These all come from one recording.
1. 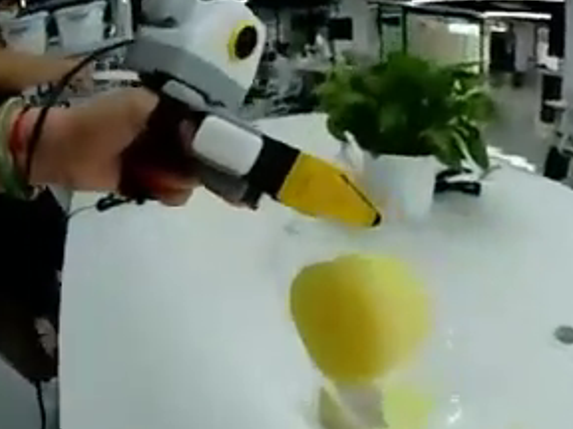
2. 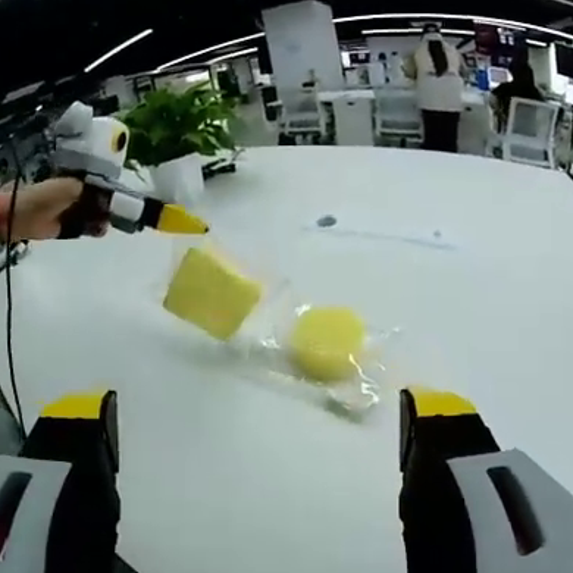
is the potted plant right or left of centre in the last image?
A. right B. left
B.
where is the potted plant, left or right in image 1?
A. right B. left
A.
